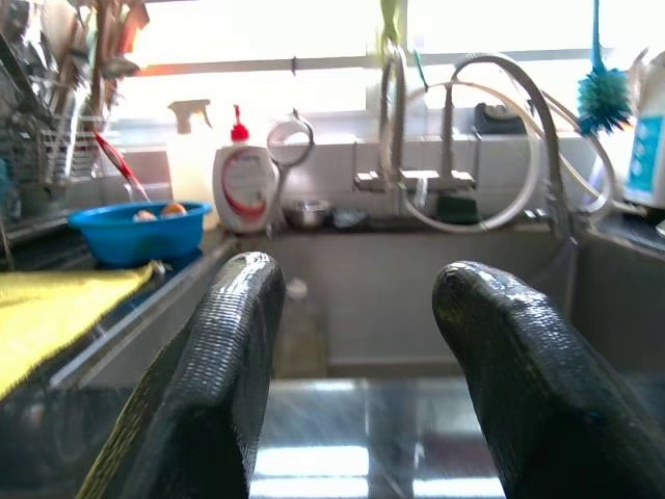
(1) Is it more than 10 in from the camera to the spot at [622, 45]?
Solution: yes
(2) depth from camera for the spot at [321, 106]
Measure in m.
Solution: ~0.737 m
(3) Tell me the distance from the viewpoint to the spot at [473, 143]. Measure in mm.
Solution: ~631 mm
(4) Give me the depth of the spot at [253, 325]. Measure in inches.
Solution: ~2.8 in
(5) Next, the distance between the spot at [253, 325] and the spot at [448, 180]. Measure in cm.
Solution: ~58.8 cm
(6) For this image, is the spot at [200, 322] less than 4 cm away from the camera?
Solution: no
